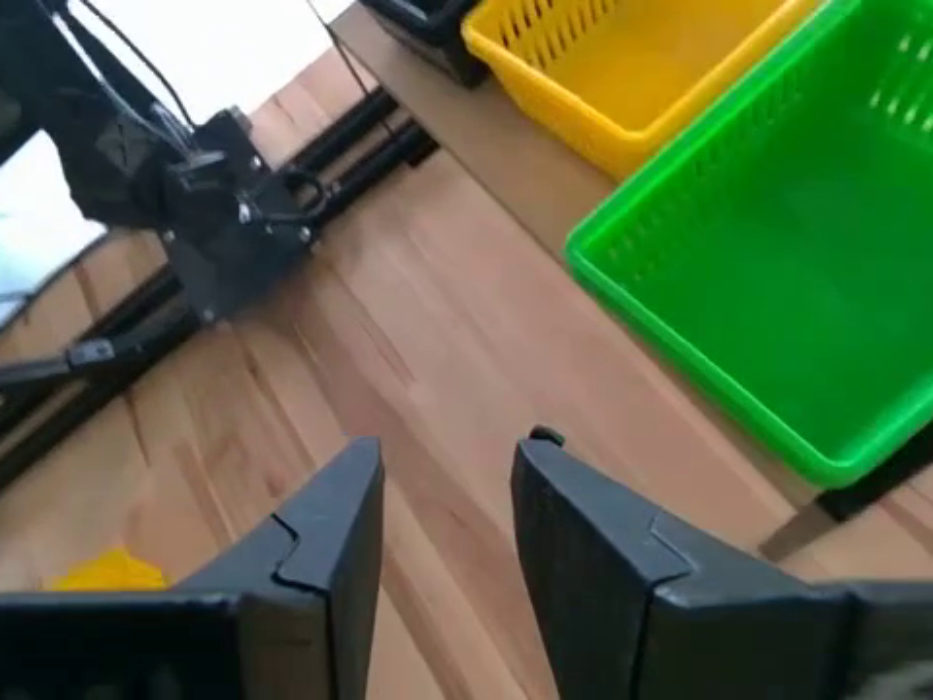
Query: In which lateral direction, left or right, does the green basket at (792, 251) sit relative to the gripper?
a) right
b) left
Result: a
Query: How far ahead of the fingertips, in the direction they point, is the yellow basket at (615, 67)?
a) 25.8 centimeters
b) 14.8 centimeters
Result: a
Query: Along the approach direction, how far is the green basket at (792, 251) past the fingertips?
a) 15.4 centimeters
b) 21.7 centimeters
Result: a
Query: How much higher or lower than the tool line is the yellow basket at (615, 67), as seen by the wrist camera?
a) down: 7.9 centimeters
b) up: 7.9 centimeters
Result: b
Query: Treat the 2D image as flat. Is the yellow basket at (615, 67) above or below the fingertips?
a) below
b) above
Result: b
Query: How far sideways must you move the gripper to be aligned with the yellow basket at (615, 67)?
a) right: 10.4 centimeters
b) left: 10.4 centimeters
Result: a
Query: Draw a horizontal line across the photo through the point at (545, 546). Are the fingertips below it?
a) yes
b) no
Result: b
